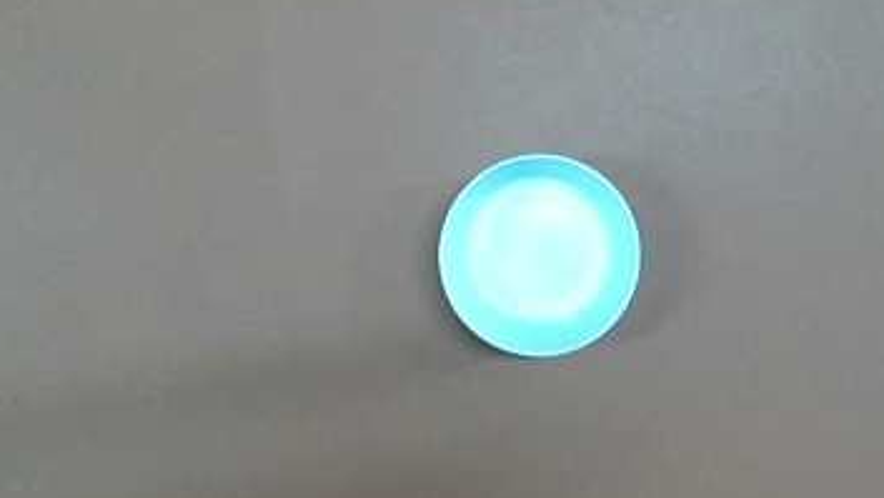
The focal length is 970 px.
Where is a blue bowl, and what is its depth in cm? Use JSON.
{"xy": [542, 256], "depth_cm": 60.9}
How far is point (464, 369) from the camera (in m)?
0.635
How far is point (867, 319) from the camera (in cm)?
62.6
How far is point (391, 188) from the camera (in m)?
0.613
